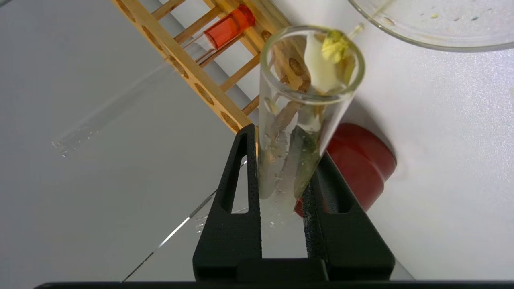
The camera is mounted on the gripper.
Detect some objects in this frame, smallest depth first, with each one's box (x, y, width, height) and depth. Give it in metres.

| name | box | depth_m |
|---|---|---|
| clear glass dish | [349, 0, 165, 52] | 0.087 |
| wooden test tube rack | [112, 0, 194, 133] | 0.203 |
| red plastic cup | [327, 123, 69, 88] | 0.221 |

